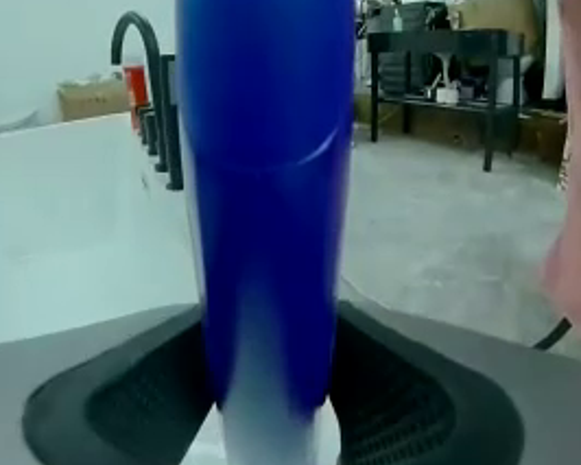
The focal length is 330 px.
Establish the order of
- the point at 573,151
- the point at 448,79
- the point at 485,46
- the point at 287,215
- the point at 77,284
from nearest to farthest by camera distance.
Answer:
the point at 287,215, the point at 573,151, the point at 77,284, the point at 485,46, the point at 448,79

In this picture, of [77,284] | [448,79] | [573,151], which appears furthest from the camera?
[448,79]

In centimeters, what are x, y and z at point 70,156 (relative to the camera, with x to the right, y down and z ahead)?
(-80.2, -24.0, 104.2)

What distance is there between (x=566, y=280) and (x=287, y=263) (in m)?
0.72

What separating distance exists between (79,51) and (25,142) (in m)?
2.12

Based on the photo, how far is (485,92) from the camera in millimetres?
2300

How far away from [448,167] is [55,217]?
2.15 metres

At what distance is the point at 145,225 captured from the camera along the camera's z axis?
1.17 metres

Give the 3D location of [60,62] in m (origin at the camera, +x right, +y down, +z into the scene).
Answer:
(-2.095, -1.411, 2.290)

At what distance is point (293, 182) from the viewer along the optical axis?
0.235ft

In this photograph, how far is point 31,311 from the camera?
86.2cm

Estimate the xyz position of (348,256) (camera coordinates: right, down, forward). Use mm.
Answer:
(227, 98, 1324)

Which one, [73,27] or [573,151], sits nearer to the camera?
[573,151]

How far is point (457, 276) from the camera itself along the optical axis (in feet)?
3.79

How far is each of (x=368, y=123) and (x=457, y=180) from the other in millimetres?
1518

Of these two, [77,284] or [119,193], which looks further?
[119,193]

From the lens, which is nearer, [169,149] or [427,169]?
[169,149]

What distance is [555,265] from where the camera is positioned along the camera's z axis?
1.961 feet

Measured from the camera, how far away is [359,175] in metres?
2.01

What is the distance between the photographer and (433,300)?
1.07 m

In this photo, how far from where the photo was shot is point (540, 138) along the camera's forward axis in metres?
1.95

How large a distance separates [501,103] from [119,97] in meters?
2.77

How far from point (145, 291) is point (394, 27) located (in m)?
2.31
